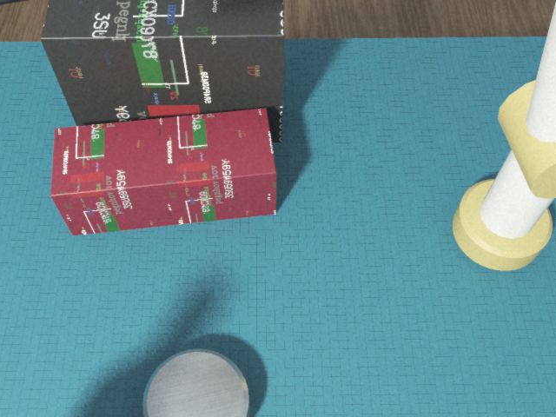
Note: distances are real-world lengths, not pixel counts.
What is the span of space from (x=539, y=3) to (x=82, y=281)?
175.8 cm

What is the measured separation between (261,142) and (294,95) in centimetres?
14.5

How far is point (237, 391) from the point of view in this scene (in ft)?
1.678

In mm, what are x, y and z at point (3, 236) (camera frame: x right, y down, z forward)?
(-268, 27, 620)

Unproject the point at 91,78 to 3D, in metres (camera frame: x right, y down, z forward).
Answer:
(-0.172, -0.120, 0.588)

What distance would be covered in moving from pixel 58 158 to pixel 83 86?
2.92 inches

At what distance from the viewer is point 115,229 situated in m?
0.621

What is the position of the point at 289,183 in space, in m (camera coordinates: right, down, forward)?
(0.012, -0.025, 0.654)

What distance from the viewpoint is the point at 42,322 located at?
575 mm

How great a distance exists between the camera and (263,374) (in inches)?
21.80

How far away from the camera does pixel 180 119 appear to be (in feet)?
1.971

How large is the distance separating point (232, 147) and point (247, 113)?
0.042m

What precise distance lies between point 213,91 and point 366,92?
0.195 metres

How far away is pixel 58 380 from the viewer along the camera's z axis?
54.9cm

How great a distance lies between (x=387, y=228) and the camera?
0.628 meters

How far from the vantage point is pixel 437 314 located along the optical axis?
583 millimetres

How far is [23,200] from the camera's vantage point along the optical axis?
0.641 meters
